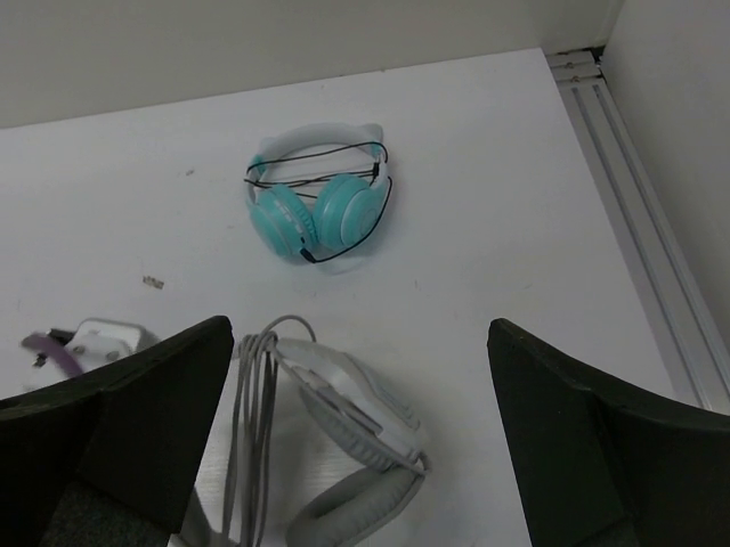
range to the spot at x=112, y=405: 82 millimetres
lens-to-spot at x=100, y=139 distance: 663 millimetres
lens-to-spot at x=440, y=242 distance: 529 millimetres
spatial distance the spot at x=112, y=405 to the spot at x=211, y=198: 550 millimetres
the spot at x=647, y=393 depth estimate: 83 millimetres
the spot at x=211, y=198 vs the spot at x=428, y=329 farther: The spot at x=211, y=198
